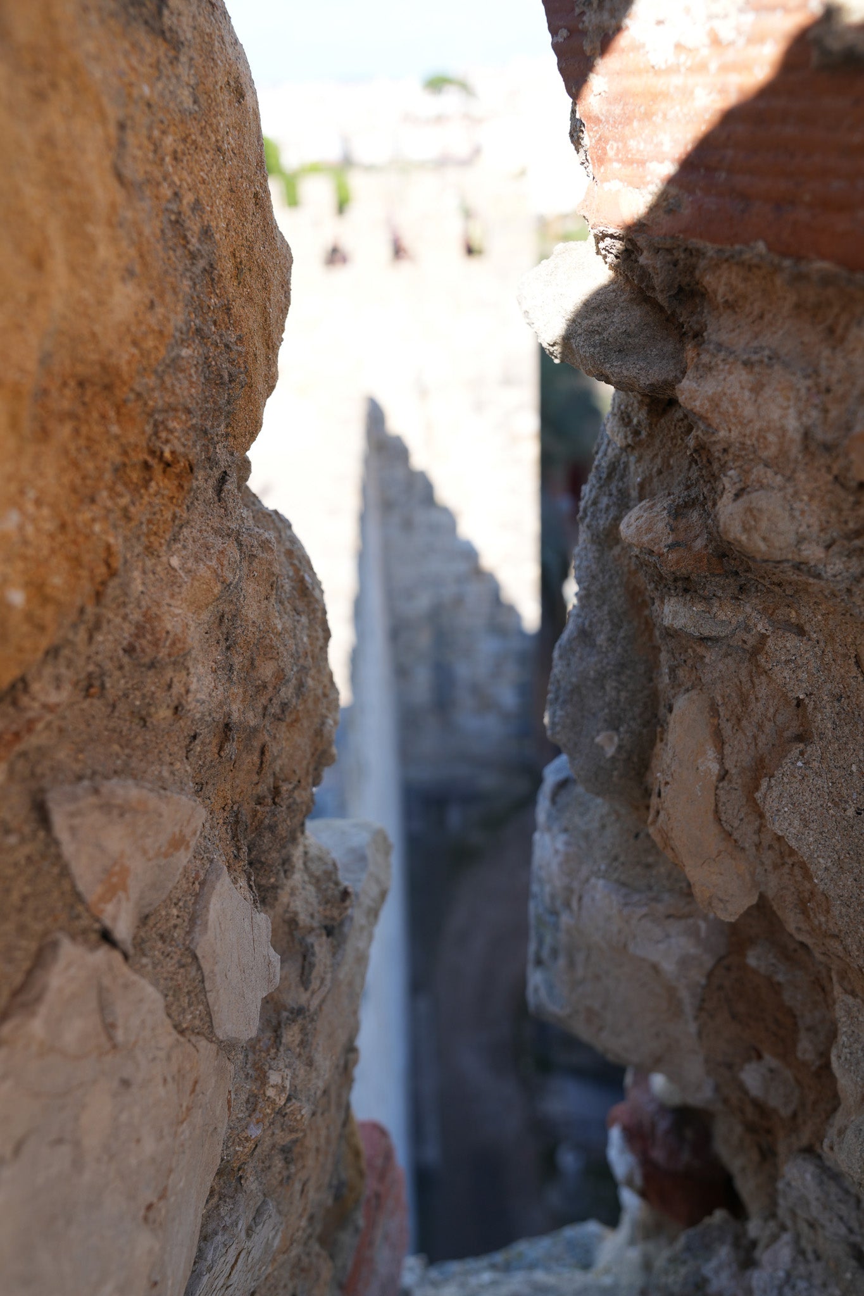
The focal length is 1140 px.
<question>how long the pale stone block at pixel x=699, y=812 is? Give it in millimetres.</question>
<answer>115 millimetres.</answer>
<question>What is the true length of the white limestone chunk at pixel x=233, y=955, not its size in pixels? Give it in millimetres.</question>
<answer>81 millimetres.</answer>
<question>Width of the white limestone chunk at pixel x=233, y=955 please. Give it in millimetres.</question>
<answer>34 millimetres.</answer>
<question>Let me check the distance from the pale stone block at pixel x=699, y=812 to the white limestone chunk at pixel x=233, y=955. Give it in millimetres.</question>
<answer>240 millimetres.</answer>
